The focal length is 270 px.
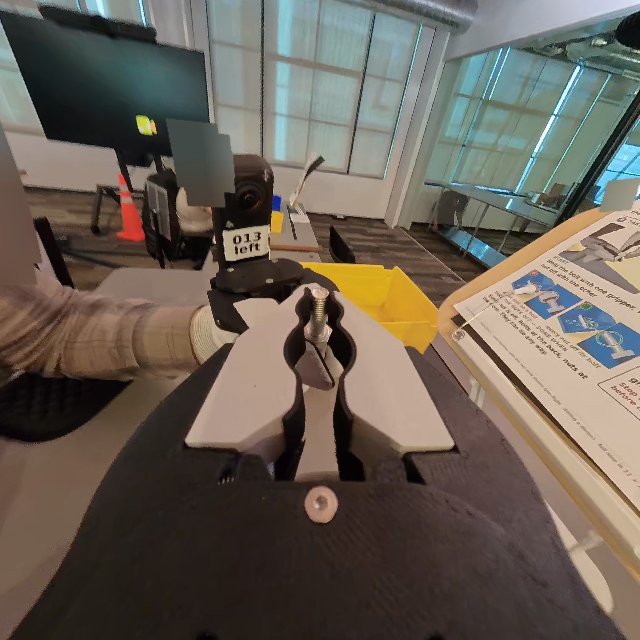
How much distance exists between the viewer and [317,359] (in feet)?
0.463

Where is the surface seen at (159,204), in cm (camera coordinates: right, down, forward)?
(-101.1, -72.8, 168.7)

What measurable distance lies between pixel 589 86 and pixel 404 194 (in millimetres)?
3197

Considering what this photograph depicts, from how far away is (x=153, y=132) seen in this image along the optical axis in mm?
2960

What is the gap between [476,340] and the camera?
0.290 meters

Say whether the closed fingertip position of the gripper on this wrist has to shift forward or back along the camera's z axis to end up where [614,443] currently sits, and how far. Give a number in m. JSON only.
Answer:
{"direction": "forward", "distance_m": 0.036}

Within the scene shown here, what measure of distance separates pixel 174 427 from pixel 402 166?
5723 millimetres

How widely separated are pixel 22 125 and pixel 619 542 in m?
6.277

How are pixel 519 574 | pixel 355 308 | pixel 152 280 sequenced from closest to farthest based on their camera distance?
pixel 519 574, pixel 355 308, pixel 152 280

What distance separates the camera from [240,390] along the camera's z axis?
77 mm

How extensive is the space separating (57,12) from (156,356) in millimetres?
3984

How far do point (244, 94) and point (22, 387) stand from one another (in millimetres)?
5187

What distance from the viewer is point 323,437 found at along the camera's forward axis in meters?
0.366

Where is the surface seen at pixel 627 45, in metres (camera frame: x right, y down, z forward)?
(1.265, -1.130, 1.104)

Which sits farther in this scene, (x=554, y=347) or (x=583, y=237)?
(x=583, y=237)

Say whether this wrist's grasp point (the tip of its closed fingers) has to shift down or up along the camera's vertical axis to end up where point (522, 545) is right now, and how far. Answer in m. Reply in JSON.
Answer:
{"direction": "down", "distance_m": 0.055}

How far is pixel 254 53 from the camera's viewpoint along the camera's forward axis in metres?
3.836

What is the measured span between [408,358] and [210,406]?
0.204ft

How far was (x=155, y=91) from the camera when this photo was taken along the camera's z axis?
2.773 meters

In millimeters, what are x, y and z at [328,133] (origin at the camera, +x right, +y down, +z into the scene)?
(150, -3164, 4563)

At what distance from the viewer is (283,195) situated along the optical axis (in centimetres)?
492.4

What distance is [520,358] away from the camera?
0.839 ft

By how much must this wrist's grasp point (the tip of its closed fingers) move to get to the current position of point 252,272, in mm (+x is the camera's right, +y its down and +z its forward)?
(-57, -24, 70)

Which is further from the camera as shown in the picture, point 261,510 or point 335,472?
point 335,472

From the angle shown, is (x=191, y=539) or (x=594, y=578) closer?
(x=191, y=539)

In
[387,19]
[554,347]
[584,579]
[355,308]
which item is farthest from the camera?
[387,19]

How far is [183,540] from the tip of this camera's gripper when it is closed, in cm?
12.2
